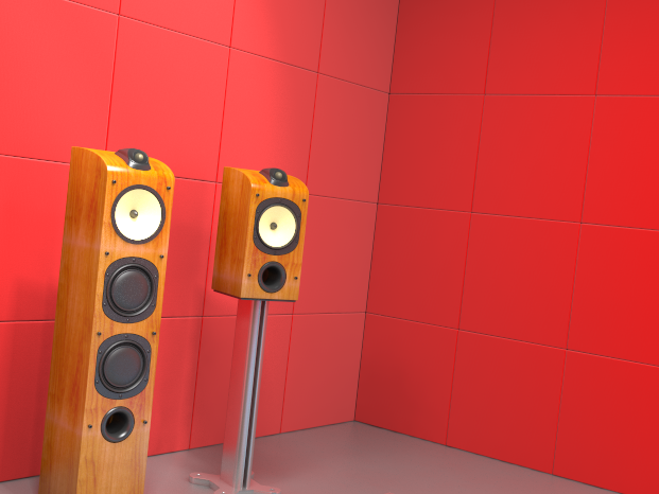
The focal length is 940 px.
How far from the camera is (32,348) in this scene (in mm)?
2981

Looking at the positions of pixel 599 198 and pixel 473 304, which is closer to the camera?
pixel 599 198

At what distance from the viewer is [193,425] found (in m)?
3.54

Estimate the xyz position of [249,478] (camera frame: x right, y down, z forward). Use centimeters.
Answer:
(-26, 75, 305)

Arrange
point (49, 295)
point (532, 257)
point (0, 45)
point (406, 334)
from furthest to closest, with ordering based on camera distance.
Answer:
1. point (406, 334)
2. point (532, 257)
3. point (49, 295)
4. point (0, 45)

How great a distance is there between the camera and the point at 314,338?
403 cm

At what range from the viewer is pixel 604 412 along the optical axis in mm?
3540

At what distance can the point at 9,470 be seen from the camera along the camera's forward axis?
2962 millimetres

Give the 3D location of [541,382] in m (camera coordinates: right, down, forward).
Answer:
(0.85, 0.54, 3.71)

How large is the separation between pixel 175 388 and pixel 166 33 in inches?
49.7

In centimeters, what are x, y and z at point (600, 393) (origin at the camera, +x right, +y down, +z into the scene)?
(104, 56, 355)

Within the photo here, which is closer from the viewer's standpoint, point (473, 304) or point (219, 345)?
point (219, 345)

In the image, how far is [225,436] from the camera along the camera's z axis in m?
3.11

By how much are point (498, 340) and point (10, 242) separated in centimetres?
196

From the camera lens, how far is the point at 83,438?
2.54 metres

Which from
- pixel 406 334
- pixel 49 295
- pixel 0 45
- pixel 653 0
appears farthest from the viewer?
pixel 406 334

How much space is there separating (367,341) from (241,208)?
58.6 inches

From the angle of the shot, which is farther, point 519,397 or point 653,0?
point 519,397

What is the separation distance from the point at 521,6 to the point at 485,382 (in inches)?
61.3

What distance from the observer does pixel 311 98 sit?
3.85m

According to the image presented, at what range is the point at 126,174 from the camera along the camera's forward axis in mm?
2545

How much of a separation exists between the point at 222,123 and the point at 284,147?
349 mm

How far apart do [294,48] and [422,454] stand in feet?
5.62
